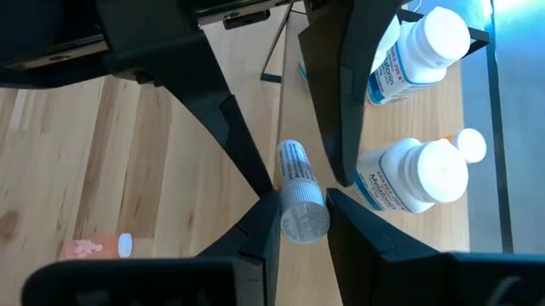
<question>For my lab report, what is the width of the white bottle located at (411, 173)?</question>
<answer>Best guess: 5.2 cm.</answer>
